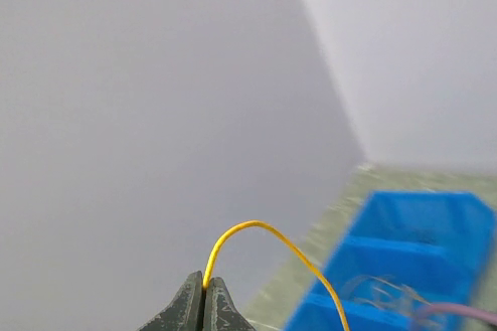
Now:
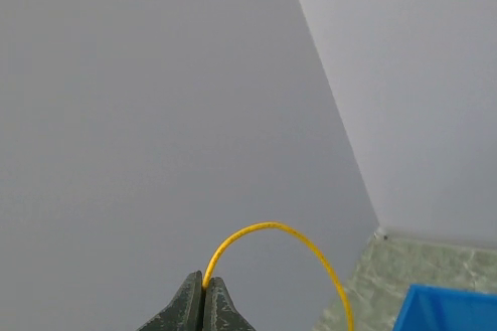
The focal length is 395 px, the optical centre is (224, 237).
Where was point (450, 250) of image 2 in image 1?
[415, 173]
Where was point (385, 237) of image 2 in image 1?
[368, 169]
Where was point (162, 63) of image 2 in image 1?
[185, 28]
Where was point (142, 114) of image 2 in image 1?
[171, 64]
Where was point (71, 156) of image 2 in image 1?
[126, 92]
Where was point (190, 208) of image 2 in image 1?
[206, 133]
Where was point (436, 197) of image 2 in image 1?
[403, 131]
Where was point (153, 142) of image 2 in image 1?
[179, 84]
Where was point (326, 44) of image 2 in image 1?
[312, 10]
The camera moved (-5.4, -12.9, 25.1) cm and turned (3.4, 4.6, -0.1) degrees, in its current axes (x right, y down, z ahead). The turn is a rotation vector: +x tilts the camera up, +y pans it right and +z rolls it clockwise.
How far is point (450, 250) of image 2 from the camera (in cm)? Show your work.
Match in image 1: (415, 173)
Lens distortion: small
Corrected for the turn = (415, 173) rotated by (-3.4, -4.6, 0.1) degrees = (376, 199)
Shift in x = 376 − 450 = -74 px
Pixels from centre = 376 − 224 = 152 px
Depth = (focal length × move right − pixels from centre × move ahead) ÷ shift = (395 × (-5.4) − 152 × 25.1) ÷ (-74) = (-2133 − 3815.2) ÷ (-74) = -5948.2 ÷ (-74) = 80.4 cm
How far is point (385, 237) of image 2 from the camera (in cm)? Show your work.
Match in image 1: (368, 169)
Lens distortion: small
Corrected for the turn = (368, 169) rotated by (-3.4, -4.6, 0.1) degrees = (332, 195)
Shift in x = 332 − 385 = -53 px
Pixels from centre = 332 − 224 = 108 px
Depth = (focal length × move right − pixels from centre × move ahead) ÷ shift = (395 × (-5.4) − 108 × 25.1) ÷ (-53) = (-2133 − 2710.8) ÷ (-53) = -4843.8 ÷ (-53) = 91.4 cm
